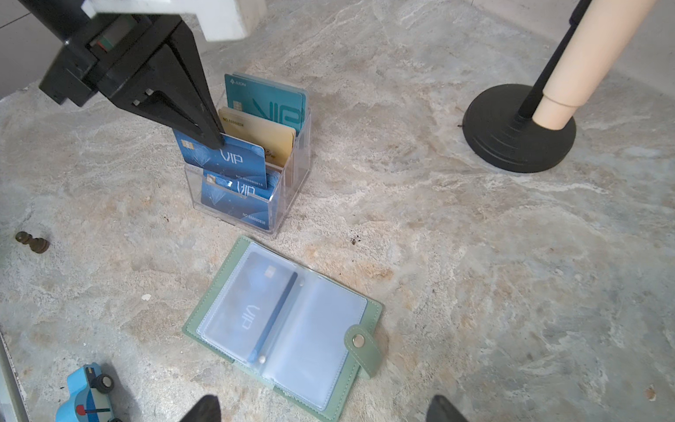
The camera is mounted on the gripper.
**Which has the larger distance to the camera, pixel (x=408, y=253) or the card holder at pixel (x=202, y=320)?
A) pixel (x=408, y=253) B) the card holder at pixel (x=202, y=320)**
A) pixel (x=408, y=253)

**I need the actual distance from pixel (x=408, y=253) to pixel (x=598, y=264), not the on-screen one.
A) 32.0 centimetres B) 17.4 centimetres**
B) 17.4 centimetres

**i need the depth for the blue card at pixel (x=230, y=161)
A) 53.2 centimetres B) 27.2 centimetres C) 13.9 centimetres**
B) 27.2 centimetres

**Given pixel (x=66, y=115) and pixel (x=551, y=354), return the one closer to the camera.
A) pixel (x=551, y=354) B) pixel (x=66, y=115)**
A) pixel (x=551, y=354)

